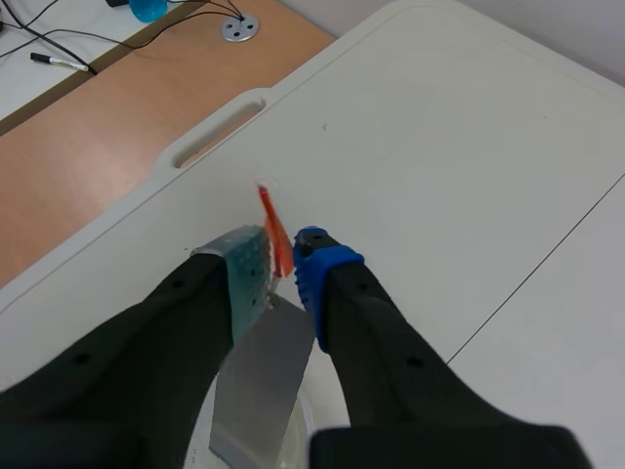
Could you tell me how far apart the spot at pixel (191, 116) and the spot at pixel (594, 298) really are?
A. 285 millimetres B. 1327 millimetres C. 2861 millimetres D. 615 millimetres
D.

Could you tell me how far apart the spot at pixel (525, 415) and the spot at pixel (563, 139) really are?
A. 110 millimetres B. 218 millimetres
B.

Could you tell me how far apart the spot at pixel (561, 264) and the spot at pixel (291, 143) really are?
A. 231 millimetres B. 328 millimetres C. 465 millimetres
A.

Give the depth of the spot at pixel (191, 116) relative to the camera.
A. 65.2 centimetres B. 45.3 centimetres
A.

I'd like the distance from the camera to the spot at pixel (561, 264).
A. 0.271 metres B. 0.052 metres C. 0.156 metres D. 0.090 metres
A.

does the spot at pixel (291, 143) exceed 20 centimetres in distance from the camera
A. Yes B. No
A.

